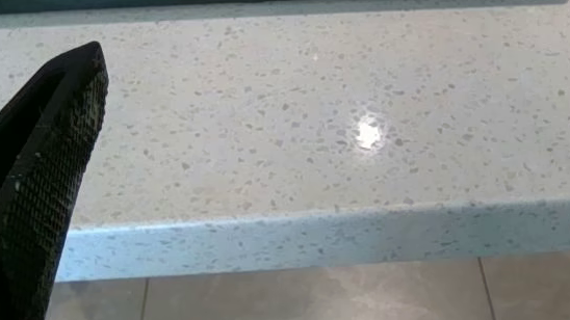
When you look at this picture and think about how far things are from the camera, which would you say is nearer, the spot at pixel (400,54) or the spot at pixel (311,246)? Format: JSON
=> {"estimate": "spot at pixel (311,246)"}
Which of the spot at pixel (97,194) and the spot at pixel (426,273) is the camera farther from? Format: JSON
=> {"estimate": "spot at pixel (426,273)"}
depth from camera for the spot at pixel (185,245)
Use mm. Format: JSON
=> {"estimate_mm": 287}
Is the spot at pixel (327,63) nearer than 200 mm to the camera or not? Format: JSON
=> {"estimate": false}
Distance of the spot at pixel (521,152) from the lens, in mm? Format: JSON
=> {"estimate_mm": 290}
